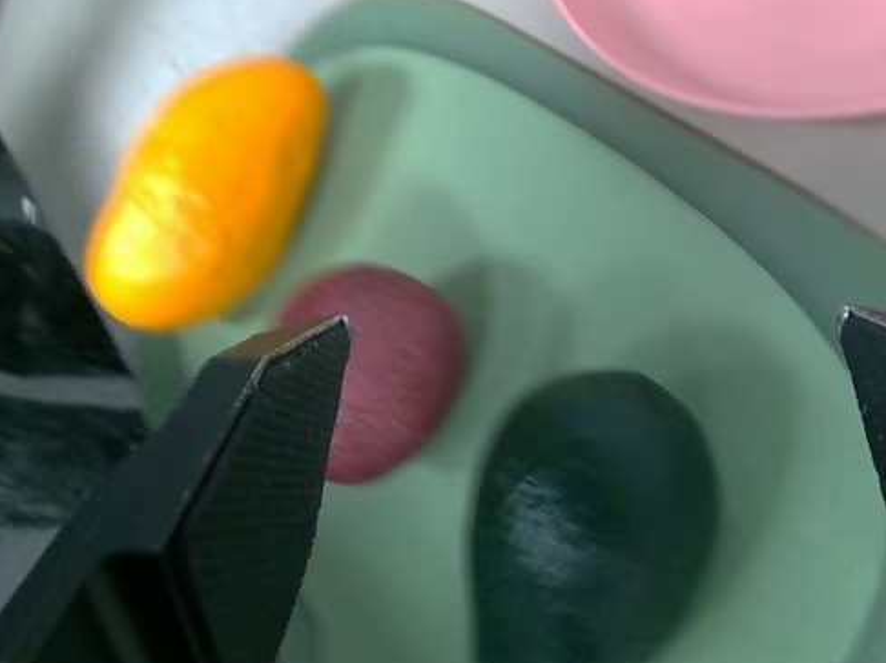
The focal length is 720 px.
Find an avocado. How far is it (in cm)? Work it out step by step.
Location: (595, 530)
Edges: (473, 545), (711, 545)
Span in the image = 711 − 473 = 238 px
Actual span ≈ 5.3 cm
Depth = focal length × actual span / span in the image = 720 × 5.3 / 238 = 16.0 cm
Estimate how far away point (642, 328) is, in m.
0.21
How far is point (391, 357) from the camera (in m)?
0.20
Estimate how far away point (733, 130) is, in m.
0.21
